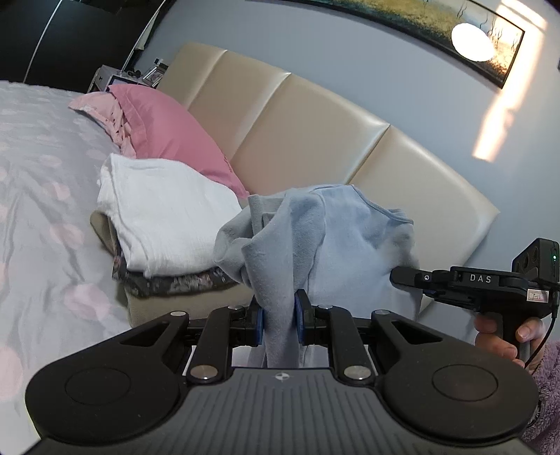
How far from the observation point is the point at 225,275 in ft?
1.414

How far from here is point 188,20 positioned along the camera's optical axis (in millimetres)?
1401

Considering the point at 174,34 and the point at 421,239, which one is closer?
the point at 421,239

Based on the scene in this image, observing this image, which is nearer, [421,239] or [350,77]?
[421,239]

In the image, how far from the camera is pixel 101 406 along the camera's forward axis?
39 millimetres

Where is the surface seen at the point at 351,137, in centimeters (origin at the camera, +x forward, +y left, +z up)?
(84.4, -23.9, 34.5)

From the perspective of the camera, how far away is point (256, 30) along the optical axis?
112.1 cm

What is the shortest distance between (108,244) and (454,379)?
0.480m

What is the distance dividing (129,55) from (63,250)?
2.319 metres

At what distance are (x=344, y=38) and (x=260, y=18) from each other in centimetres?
57.3

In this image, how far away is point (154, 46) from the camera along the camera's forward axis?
1.598m

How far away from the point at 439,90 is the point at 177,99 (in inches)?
51.48

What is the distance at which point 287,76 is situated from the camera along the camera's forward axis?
3.102 ft

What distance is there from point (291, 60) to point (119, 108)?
2.601 feet

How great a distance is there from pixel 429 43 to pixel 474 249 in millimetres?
848

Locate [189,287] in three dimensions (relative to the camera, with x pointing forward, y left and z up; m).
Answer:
(0.370, 0.139, -0.076)

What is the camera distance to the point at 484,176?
27.85 inches

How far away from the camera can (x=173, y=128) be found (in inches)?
28.62

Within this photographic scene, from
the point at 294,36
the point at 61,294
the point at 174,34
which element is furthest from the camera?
the point at 174,34

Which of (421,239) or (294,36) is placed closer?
(421,239)

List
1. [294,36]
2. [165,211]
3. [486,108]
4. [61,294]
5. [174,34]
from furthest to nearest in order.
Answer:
1. [174,34]
2. [294,36]
3. [486,108]
4. [165,211]
5. [61,294]

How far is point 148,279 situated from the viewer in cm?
31.2

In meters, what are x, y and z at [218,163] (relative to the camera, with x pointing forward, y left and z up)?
(0.836, 0.211, 0.245)
